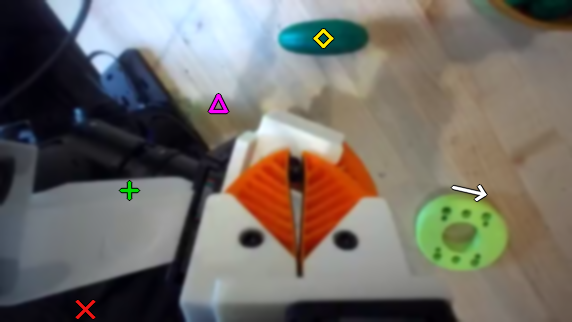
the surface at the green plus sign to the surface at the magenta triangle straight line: 23.4 cm.
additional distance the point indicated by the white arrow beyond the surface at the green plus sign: 16.7 cm.
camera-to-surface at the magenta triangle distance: 40.3 cm.
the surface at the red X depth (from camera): 107.7 cm.
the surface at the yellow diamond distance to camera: 31.8 cm.
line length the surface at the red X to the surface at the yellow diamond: 120.8 cm.
